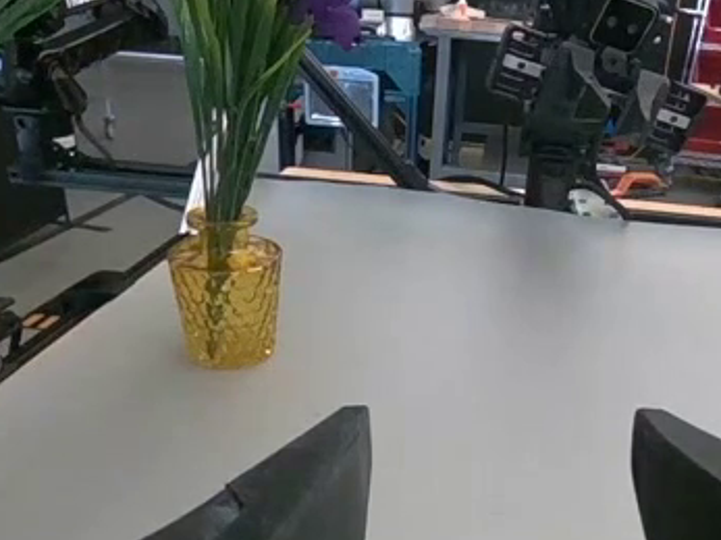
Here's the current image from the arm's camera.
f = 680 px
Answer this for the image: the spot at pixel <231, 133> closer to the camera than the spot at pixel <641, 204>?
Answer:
yes
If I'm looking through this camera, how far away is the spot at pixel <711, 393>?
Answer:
44.0 cm
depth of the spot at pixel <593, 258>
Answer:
67.2 cm
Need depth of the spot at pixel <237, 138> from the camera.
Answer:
40.9 cm
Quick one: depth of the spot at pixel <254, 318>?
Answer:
46.2 cm
